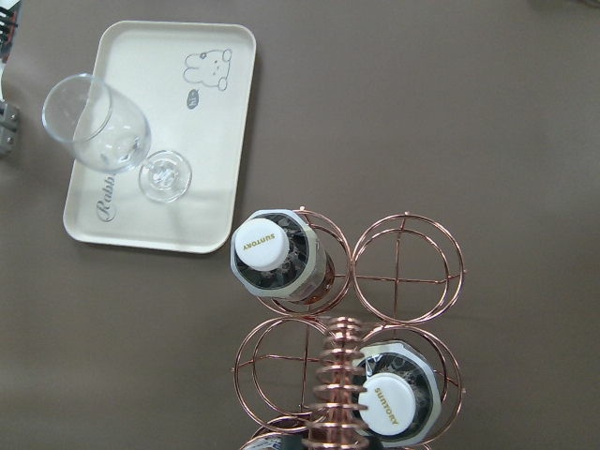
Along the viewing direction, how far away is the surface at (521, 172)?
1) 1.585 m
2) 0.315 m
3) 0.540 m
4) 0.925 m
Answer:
3) 0.540 m
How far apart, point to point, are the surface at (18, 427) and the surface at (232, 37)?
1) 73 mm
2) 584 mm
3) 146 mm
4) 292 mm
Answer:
2) 584 mm
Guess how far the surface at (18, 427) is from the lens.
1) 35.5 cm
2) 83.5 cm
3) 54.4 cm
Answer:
3) 54.4 cm
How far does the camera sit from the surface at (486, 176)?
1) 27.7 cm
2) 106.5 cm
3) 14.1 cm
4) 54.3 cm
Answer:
4) 54.3 cm
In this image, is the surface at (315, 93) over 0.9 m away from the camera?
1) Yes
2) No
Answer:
2) No
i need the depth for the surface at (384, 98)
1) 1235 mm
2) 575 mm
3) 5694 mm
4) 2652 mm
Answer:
2) 575 mm
